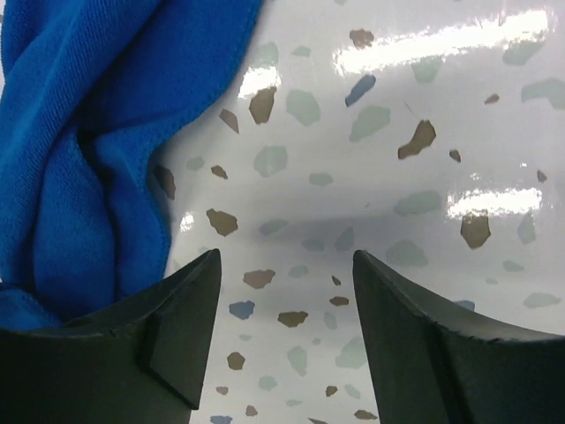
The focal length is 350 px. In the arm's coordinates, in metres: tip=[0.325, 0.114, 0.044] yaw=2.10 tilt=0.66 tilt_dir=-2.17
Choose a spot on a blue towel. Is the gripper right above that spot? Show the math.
Blue towel: pixel (101, 229)
Going straight down, the gripper lands at: (308, 232)
Gap right in the picture ≈ -0.115 m
Gap up in the picture ≈ -0.002 m
Picture right, in the arm's axes = (cos(yaw), sin(yaw)) = (cos(2.10), sin(2.10)) = (-0.505, 0.863)
Picture up, in the arm's axes = (-sin(yaw), cos(yaw)) = (-0.863, -0.505)
Move = gap right * picture right + gap up * picture up = -0.115 * (-0.505, 0.863) + (-0.002) * (-0.863, -0.505) = (0.060, -0.098) m
New position = tip + move = (0.325, 0.114) + (0.060, -0.098) = (0.385, 0.016) m
Length of the move = sqrt(0.060^2 + (-0.098)^2) = 0.115 m
Lined up (within 0.02 m)? 0.115 >= 0.02, so no
